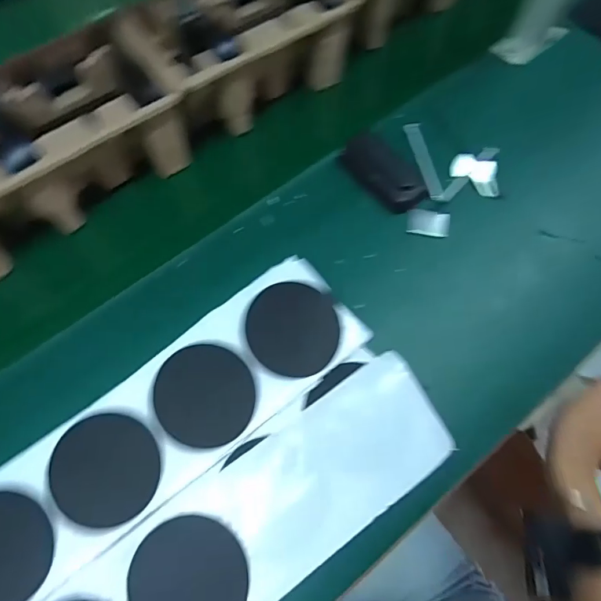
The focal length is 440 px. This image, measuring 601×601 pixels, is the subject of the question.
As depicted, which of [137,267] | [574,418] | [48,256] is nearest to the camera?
[574,418]

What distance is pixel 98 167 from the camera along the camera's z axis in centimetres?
48.4

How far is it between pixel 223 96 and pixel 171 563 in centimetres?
45.2

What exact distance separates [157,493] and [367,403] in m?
0.196

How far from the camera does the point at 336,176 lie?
1.648 ft

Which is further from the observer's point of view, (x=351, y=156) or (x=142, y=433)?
(x=351, y=156)

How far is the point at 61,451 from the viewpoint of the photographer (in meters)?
0.375

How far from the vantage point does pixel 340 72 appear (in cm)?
55.8

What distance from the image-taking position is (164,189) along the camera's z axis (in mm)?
533

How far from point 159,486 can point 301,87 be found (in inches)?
19.81

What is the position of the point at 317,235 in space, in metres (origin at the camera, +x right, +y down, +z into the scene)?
(0.019, -0.072, 0.481)

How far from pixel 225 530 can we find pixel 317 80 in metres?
0.515

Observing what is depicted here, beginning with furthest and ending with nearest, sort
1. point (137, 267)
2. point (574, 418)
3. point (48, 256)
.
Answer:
point (137, 267)
point (48, 256)
point (574, 418)

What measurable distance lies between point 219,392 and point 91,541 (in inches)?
5.96

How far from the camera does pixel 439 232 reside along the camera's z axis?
19.10 inches

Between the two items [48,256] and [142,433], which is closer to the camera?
[142,433]

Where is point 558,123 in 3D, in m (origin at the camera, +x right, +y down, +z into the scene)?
(0.342, -0.235, 0.581)

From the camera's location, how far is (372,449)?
38.8cm

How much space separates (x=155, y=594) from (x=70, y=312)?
0.982ft

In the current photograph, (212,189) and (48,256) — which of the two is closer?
(48,256)

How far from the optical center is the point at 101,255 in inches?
20.03

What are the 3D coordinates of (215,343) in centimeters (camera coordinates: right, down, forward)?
(-8.0, 4.1, 41.1)

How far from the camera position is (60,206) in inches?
17.93
